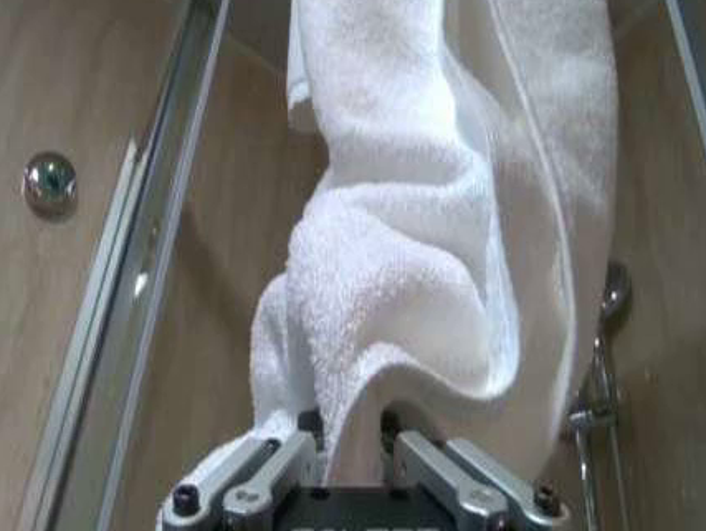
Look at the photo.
Determine whether pixel column 700, row 369 is located at a distance greater than 400 mm from the camera. Return a boolean.
True
Tell me which of pixel column 212, row 134 and pixel column 136, row 278 is more distant from the lens. Reply in plain English.
That would be pixel column 212, row 134.
Taking 830 mm as the threshold, is pixel column 642, row 0 beyond it from the camera? Return a boolean.
True
How far off is pixel column 57, row 430 from whoever took this picture in millimetres? Reply in plain English.
Somewhere near 817 mm.
Need to know how much deeper pixel column 278, row 85 is than pixel column 200, row 38. (Unit: millimetres) Reply in plain English.
It's 593 mm deeper.
